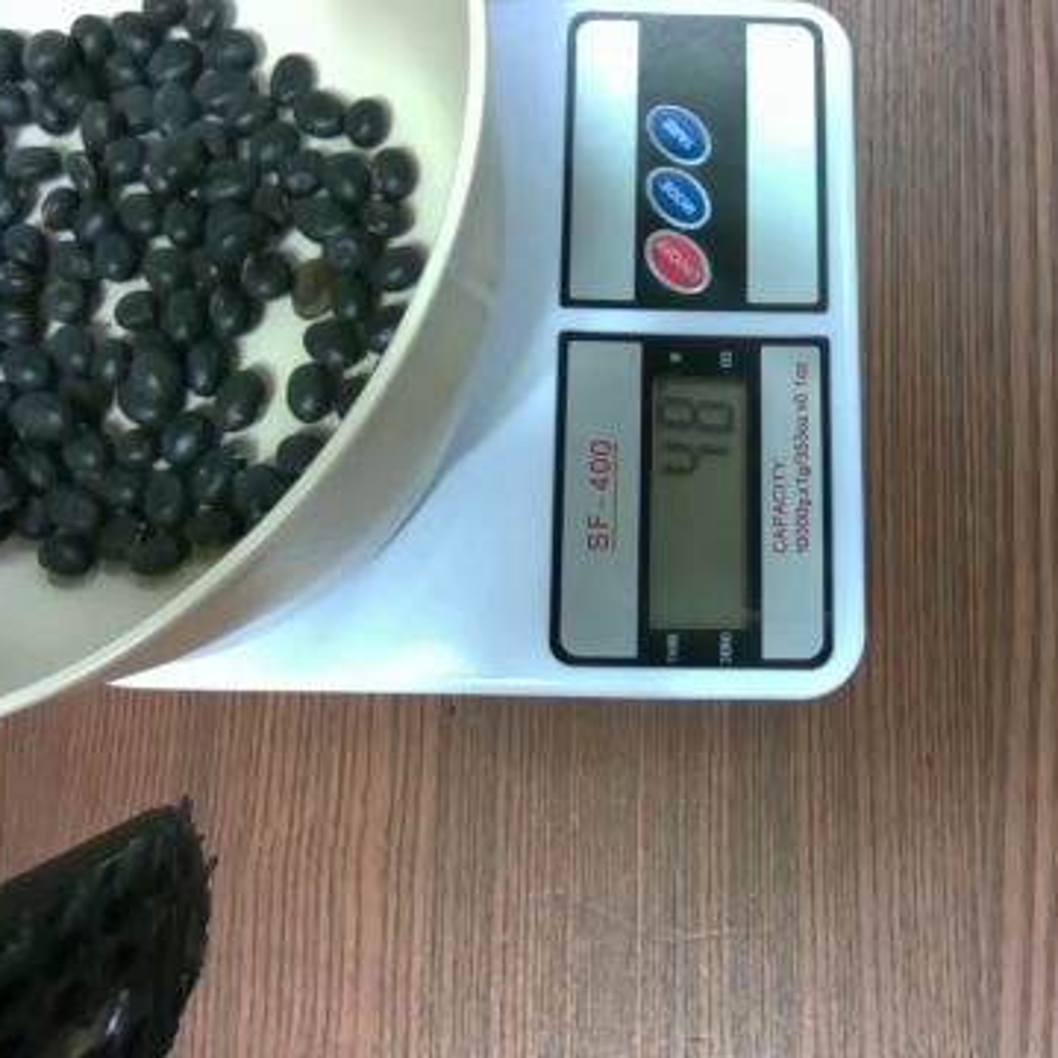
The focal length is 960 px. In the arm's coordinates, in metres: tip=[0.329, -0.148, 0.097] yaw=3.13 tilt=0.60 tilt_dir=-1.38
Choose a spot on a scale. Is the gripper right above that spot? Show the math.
Scale: pixel (621, 559)
Where the gripper would land: (736, 760)
Error right in the image ~ -0.021 m
Error up in the image ~ 0.041 m
Image right, in the arm's axes = (cos(yaw), sin(yaw)) = (cos(3.13), sin(3.13)) = (-1.000, 0.012)
Image up, in the arm's axes = (-sin(yaw), cos(yaw)) = (-0.012, -1.000)
Move = error right * image right + error up * image up = -0.021 * (-1.000, 0.012) + 0.041 * (-0.012, -1.000) = (0.021, -0.041) m
Goal = tip + move = (0.329, -0.148) + (0.021, -0.041) = (0.350, -0.189) m
Distance to move = sqrt(0.021**2 + (-0.041)**2) = 0.046 m
Lined up (within 0.02 m)? 0.046 >= 0.02, so no
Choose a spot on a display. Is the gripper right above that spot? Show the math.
Display: pixel (700, 407)
Where the gripper would land: (736, 760)
Error right in the image ~ -0.007 m
Error up in the image ~ 0.073 m
Image right, in the arm's axes = (cos(yaw), sin(yaw)) = (cos(3.13), sin(3.13)) = (-1.000, 0.012)
Image up, in the arm's axes = (-sin(yaw), cos(yaw)) = (-0.012, -1.000)
Move = error right * image right + error up * image up = -0.007 * (-1.000, 0.012) + 0.073 * (-0.012, -1.000) = (0.006, -0.073) m
Goal = tip + move = (0.329, -0.148) + (0.006, -0.073) = (0.335, -0.221) m
Distance to move = sqrt(0.006**2 + (-0.073)**2) = 0.073 m
Lined up (within 0.02 m)? 0.073 >= 0.02, so no
